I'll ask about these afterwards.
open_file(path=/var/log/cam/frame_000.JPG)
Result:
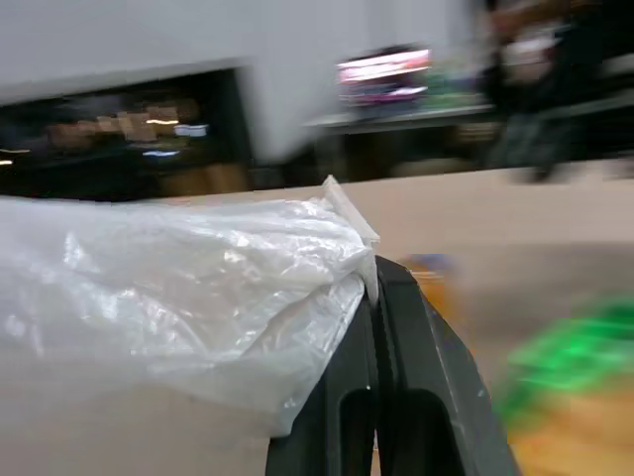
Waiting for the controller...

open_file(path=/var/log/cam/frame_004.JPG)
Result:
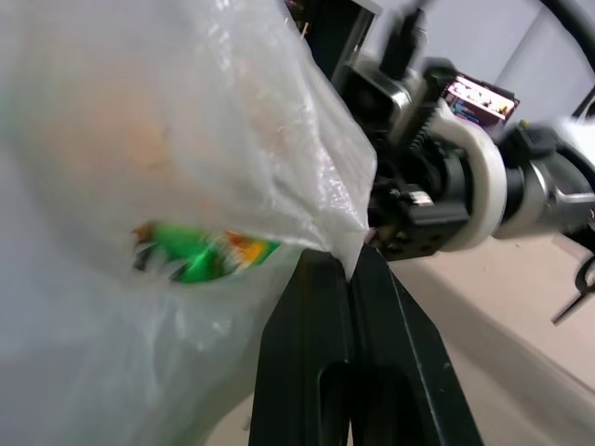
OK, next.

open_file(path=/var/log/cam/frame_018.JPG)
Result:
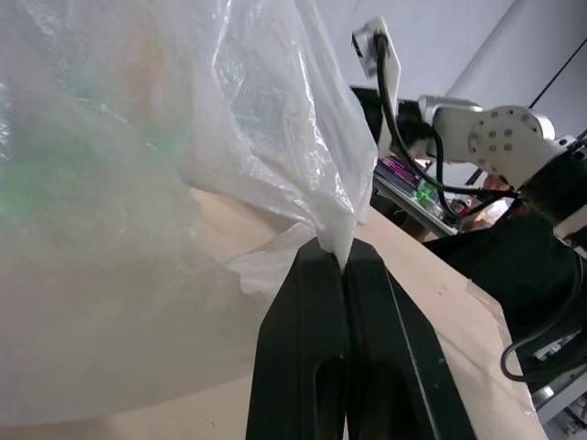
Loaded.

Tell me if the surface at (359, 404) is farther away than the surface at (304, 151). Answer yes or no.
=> No
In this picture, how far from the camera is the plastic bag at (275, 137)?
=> 3.5 inches
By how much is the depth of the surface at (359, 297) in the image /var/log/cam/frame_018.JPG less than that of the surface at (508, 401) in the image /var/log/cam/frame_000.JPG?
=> 5.0 inches
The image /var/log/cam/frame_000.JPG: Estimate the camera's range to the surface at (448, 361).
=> 2.6 inches
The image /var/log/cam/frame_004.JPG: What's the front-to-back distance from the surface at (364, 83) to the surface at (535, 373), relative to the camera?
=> 1.6 inches
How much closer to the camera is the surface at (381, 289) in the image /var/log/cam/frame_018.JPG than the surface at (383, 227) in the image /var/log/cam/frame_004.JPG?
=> 3.6 inches
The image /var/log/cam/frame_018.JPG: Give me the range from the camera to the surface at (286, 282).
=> 2.8 inches
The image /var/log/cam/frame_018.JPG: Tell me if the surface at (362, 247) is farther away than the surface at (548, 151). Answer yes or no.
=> No
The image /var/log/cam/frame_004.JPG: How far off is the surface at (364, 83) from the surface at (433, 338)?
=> 5.9 inches
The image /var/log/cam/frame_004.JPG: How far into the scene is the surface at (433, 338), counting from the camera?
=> 2.5 inches
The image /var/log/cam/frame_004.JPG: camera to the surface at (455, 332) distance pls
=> 8.9 inches
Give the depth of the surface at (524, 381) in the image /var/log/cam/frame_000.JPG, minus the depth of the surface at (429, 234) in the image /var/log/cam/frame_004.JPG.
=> 1.7 inches
